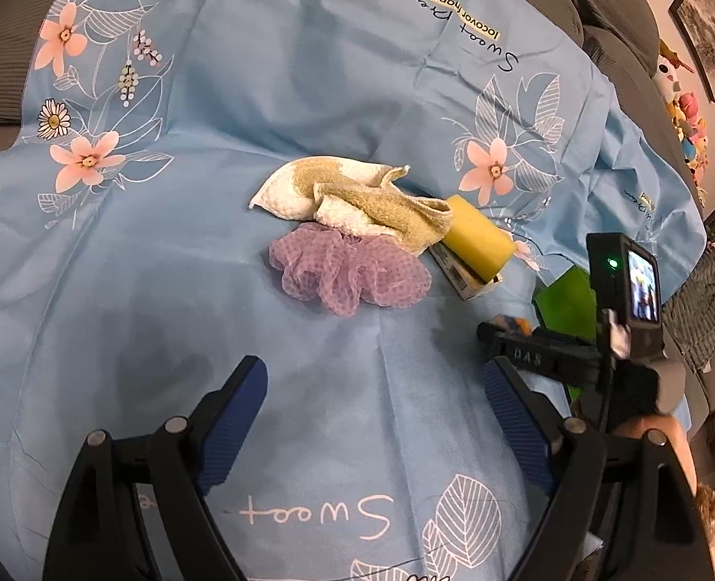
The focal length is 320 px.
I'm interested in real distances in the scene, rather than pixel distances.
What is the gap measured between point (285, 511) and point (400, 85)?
0.375 metres

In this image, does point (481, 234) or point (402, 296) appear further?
point (481, 234)

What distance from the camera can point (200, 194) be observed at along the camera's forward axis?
0.256 m

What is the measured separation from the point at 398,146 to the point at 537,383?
298 millimetres

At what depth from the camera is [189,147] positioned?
290 mm

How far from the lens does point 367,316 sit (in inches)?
9.72

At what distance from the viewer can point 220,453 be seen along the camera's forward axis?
7.5 cm

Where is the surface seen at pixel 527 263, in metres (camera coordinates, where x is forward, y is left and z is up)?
(0.380, -0.227, 0.035)

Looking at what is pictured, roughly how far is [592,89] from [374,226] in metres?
0.407

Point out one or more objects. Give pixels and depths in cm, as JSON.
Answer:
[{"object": "pouf", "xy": [348, 269], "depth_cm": 20.3}, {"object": "green box", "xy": [564, 295], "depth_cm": 30.9}, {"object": "sponge", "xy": [476, 238], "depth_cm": 28.6}, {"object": "blue floral cloth", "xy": [276, 94], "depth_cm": 28.1}, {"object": "towel", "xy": [358, 202], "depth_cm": 25.8}]

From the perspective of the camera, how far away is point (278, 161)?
1.082ft

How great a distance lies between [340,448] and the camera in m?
0.177

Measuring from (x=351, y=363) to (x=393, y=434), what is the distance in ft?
0.187

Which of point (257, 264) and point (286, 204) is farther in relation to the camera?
point (286, 204)

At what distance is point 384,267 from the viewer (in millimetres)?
213

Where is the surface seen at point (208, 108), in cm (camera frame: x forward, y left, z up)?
(28.3, 17.2, 20.0)

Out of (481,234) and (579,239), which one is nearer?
(481,234)

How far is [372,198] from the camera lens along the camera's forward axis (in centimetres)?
25.6
